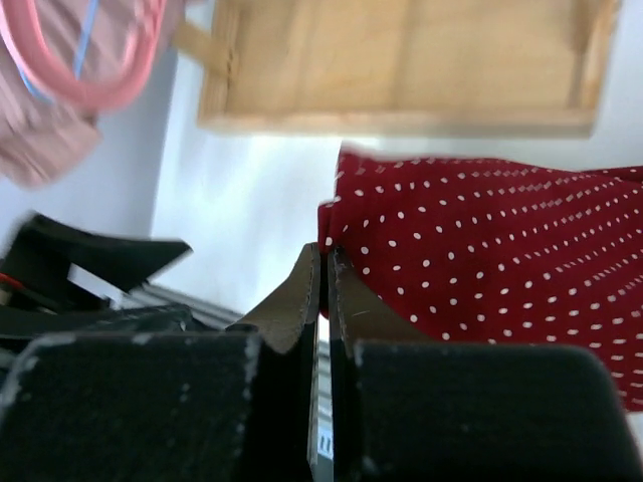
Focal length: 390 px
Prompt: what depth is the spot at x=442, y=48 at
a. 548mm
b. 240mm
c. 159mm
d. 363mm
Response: a

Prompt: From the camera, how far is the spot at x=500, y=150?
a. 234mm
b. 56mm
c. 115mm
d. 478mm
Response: d

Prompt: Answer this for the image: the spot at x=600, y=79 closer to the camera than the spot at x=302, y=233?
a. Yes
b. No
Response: a

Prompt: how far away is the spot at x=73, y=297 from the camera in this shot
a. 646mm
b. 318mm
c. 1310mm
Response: b

